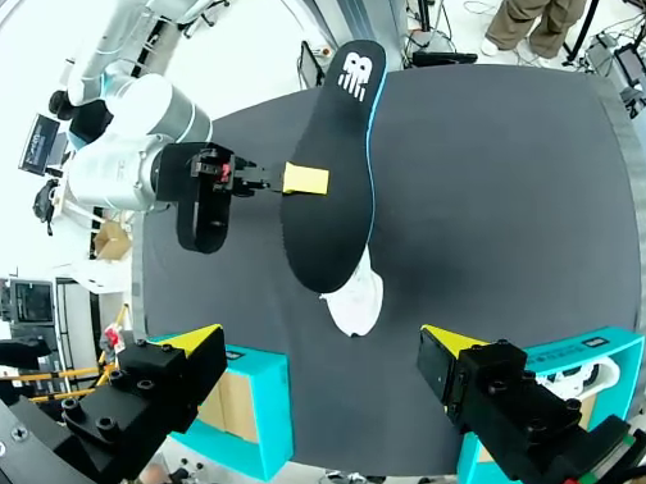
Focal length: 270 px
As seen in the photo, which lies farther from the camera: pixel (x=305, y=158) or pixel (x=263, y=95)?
pixel (x=263, y=95)
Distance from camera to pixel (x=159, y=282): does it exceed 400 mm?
yes
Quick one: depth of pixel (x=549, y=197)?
411 mm
